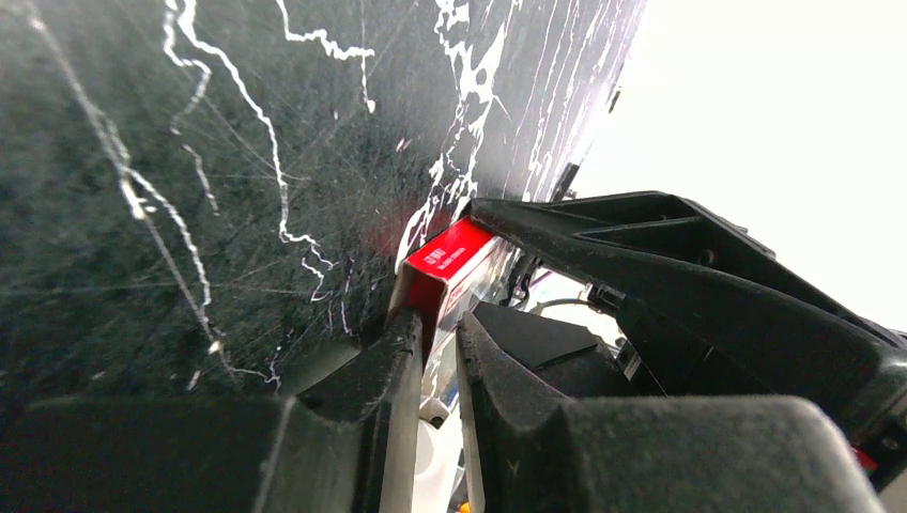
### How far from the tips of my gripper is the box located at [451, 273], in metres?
0.019

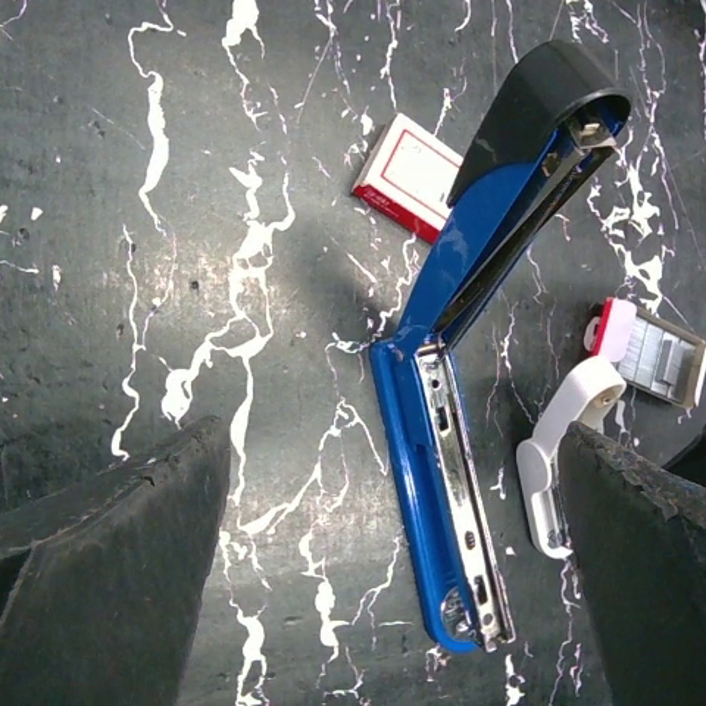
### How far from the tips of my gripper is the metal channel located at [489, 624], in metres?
0.170

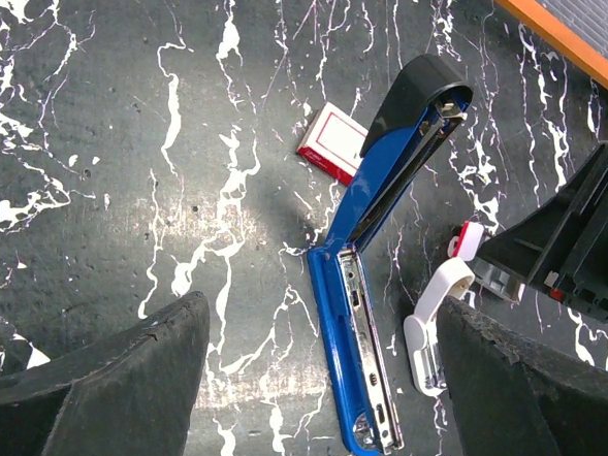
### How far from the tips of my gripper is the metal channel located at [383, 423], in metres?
0.180

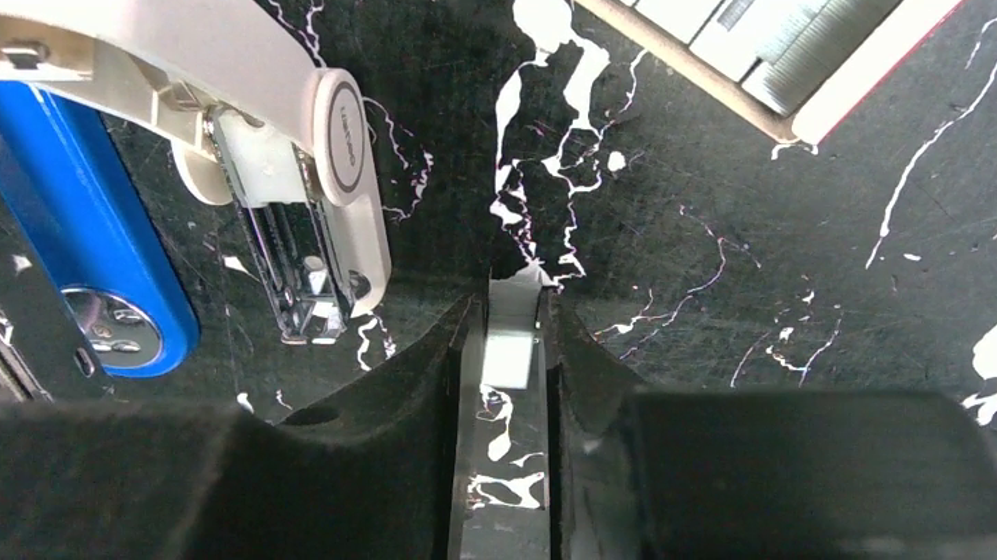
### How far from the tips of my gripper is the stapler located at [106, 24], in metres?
0.106

